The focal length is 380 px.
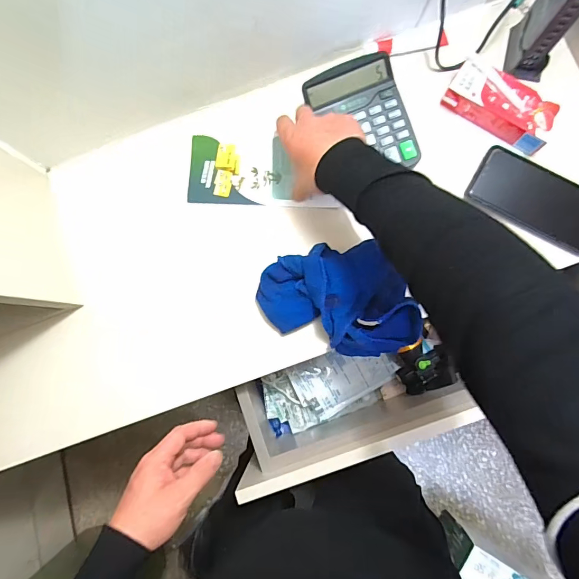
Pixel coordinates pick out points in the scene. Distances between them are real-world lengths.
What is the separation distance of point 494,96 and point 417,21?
15.1cm

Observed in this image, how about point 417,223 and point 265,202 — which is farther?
point 265,202

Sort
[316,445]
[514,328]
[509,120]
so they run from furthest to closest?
[316,445], [509,120], [514,328]

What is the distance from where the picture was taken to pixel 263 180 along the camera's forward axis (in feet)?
1.707

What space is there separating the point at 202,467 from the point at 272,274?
232 millimetres

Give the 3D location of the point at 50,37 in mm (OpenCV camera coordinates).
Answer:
(-282, -298, 454)

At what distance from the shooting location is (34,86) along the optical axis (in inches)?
18.15

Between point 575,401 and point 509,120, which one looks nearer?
point 575,401

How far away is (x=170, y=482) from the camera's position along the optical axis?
387mm

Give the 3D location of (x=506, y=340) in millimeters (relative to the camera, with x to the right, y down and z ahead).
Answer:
(130, 31, 230)

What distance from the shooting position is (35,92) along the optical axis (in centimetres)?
46.4

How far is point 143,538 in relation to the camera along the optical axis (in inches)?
13.73

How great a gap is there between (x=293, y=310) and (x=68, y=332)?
0.350 meters

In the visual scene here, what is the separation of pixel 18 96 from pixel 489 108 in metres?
0.569

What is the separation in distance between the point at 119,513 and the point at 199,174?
40.7cm

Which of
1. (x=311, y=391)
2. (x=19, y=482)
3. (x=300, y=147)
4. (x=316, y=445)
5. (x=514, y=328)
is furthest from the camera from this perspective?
(x=19, y=482)

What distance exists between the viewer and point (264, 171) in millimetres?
521

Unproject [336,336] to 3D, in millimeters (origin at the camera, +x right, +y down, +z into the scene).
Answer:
(56, 56, 459)

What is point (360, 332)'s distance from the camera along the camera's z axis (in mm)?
439

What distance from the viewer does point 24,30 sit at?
435 millimetres

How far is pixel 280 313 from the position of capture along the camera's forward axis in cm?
49.0

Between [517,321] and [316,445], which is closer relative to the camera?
[517,321]

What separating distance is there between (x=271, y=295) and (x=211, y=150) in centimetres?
22.0
